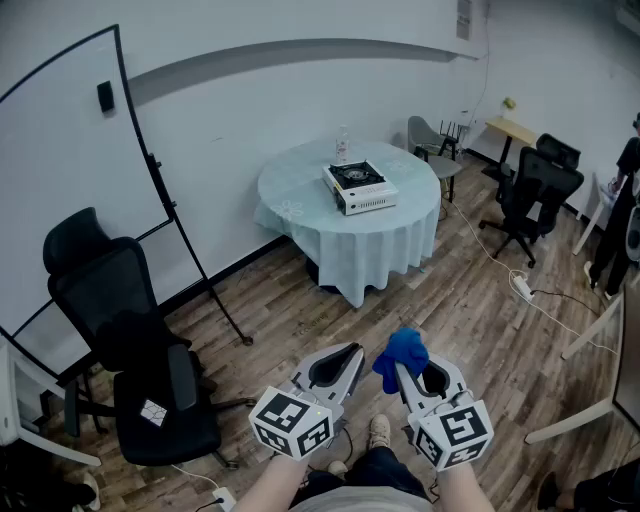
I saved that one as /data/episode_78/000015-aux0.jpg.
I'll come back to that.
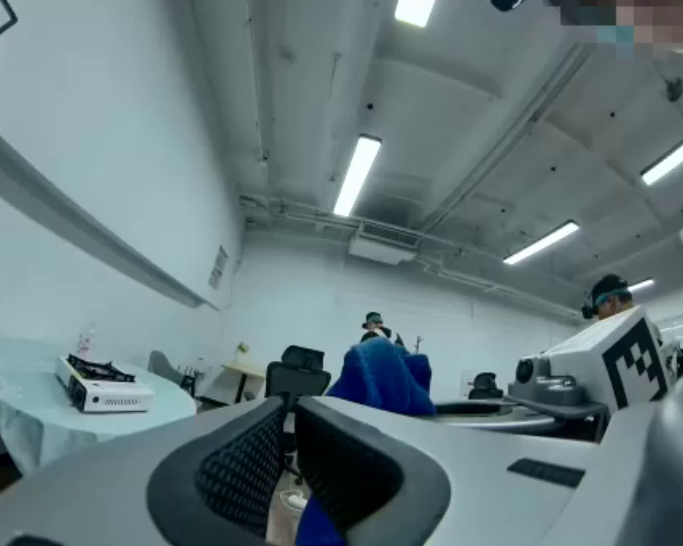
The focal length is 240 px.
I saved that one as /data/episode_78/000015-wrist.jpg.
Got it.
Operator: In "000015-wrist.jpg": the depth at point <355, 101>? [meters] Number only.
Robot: 2.00
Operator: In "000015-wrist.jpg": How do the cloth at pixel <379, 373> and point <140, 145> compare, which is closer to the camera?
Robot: cloth at pixel <379, 373>
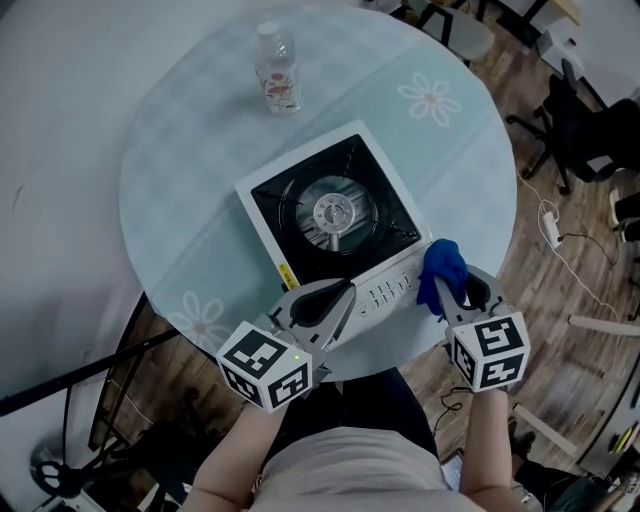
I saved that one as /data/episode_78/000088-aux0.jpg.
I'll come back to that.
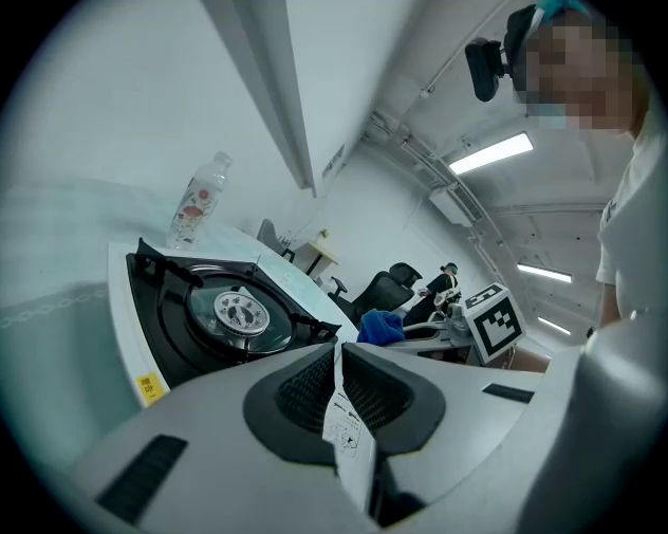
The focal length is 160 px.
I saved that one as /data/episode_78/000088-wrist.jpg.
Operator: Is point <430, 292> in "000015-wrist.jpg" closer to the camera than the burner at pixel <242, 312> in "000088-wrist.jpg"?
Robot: no
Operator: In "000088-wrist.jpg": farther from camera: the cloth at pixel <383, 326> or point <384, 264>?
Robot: point <384, 264>
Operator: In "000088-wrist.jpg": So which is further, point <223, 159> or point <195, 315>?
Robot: point <223, 159>
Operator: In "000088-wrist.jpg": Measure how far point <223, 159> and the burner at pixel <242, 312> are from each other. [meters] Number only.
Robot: 0.31
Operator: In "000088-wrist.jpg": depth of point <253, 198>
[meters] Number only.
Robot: 1.19
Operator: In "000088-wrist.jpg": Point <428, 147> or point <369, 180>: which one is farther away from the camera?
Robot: point <369, 180>
